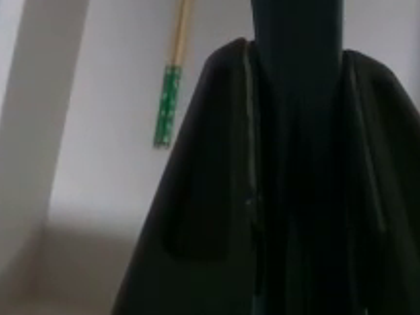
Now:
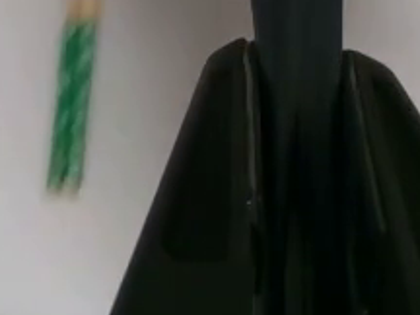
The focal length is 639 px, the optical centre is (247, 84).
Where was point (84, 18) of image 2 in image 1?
[175, 66]
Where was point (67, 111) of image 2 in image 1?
[164, 111]
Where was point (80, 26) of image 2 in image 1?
[173, 69]
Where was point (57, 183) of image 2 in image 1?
[157, 145]
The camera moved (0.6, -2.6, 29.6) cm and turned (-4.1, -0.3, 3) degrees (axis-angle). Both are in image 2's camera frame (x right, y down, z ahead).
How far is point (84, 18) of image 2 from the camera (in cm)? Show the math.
Match in image 1: (175, 66)
Lens distortion: small
With the camera's turn undone = (175, 66) rotated by (4.1, 0.3, -3) degrees = (176, 24)
Shift in x = 176 - 84 = 92 px
Pixels from centre = 176 - 247 = -71 px
Depth = (focal length · move right - pixels from centre · move ahead) / shift = (639 · 0.6 - (-71) · 29.6) / 92 = (383.4 - (-2101.6)) / 92 = 2485 / 92 = 27.0 cm
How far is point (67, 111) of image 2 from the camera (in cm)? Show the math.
Match in image 1: (164, 111)
Lens distortion: small
With the camera's turn undone = (164, 111) rotated by (4.1, 0.3, -3) degrees = (168, 69)
Shift in x = 168 - 67 = 101 px
Pixels from centre = 168 - 247 = -79 px
Depth = (focal length · move right - pixels from centre · move ahead) / shift = (639 · 0.6 - (-79) · 29.6) / 101 = (383.4 - (-2338.4)) / 101 = 2721.8 / 101 = 26.9 cm
